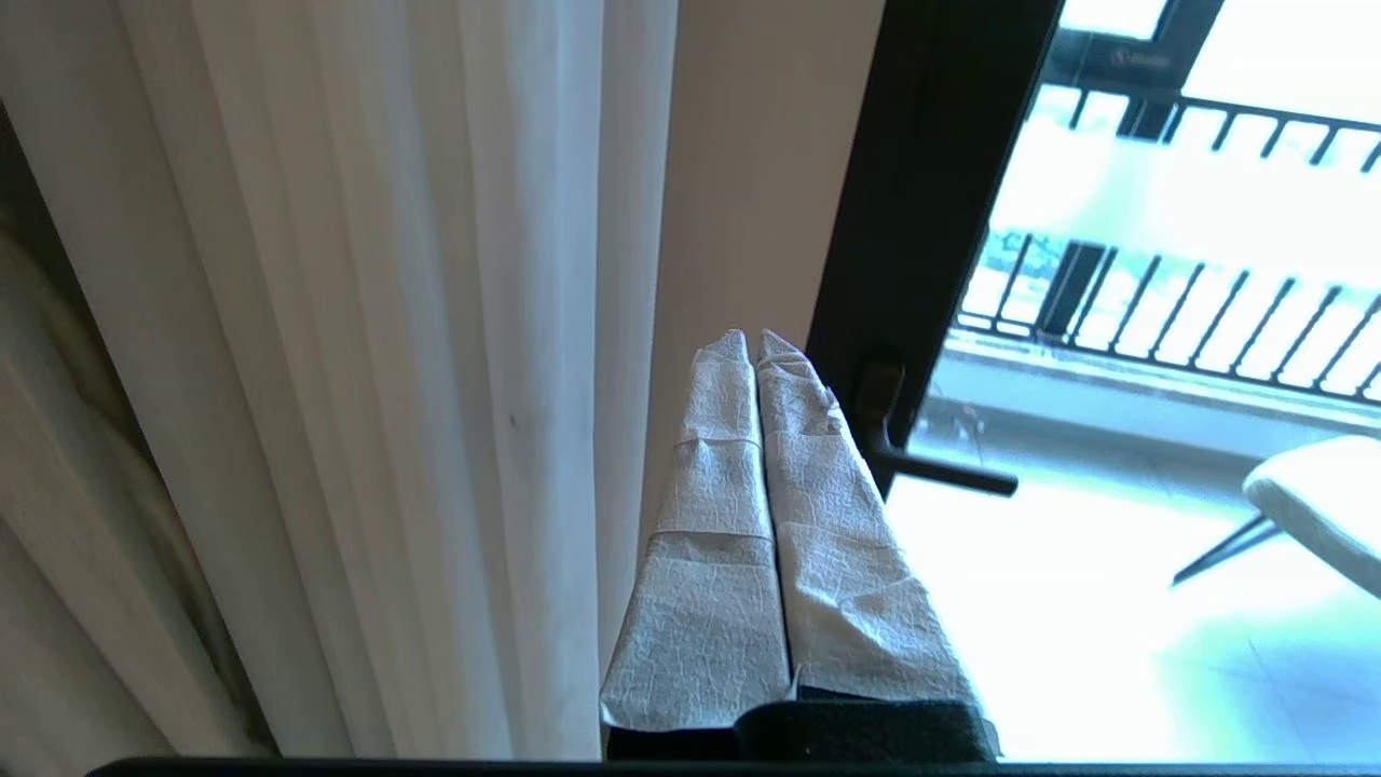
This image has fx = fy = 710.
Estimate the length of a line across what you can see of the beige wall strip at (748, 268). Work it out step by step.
True size ≈ 10.6 cm
Opposite edges: (660, 261), (821, 275)
Size in the image = √((821 − 660)² + (275 − 261)²) = 162 px
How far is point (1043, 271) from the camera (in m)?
2.069
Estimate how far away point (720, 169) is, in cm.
41.9
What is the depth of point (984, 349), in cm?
212.0
